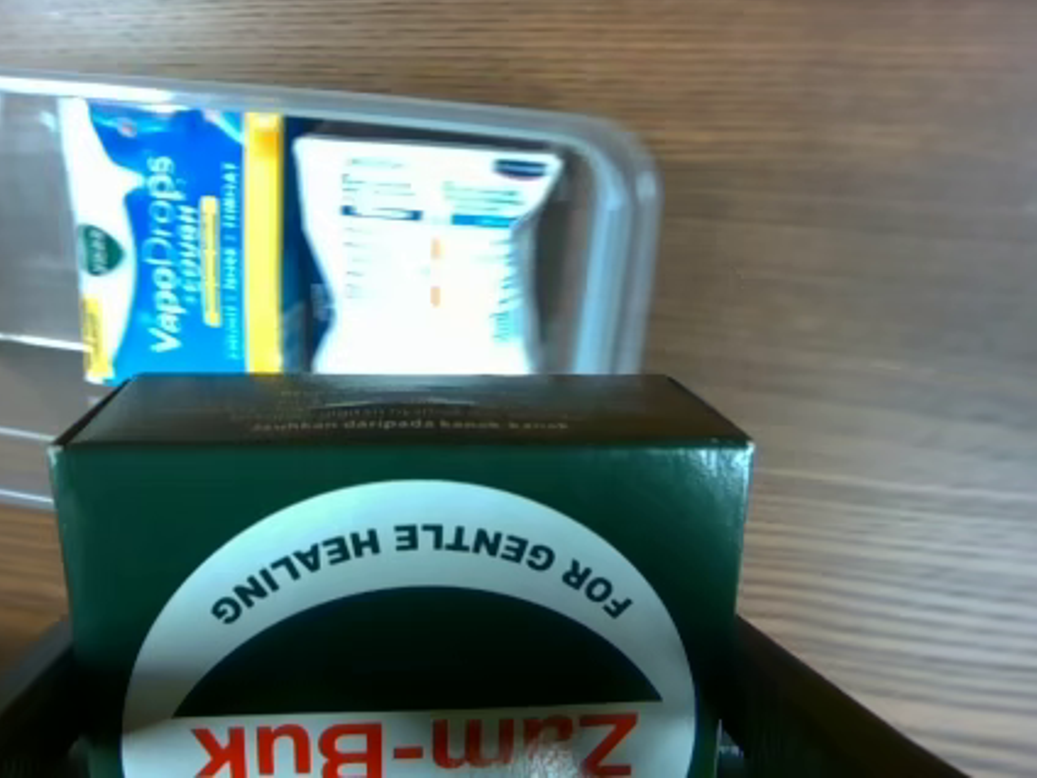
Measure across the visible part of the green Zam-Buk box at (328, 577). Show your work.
True span ≈ 6.2 cm
Opposite edges: (67, 577), (737, 577)
Span in pixels = 737 - 67 = 670 px
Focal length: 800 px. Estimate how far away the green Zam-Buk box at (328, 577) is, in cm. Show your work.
Depth = focal length · true span / span in pixels = 800 · 6.2 / 670 = 7.4 cm
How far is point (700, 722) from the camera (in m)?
0.079
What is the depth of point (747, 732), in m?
0.074
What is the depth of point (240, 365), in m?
0.293
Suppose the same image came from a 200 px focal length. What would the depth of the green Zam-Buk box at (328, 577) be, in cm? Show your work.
Depth = focal length · true span / span in pixels = 200 · 6.2 / 670 = 1.9 cm
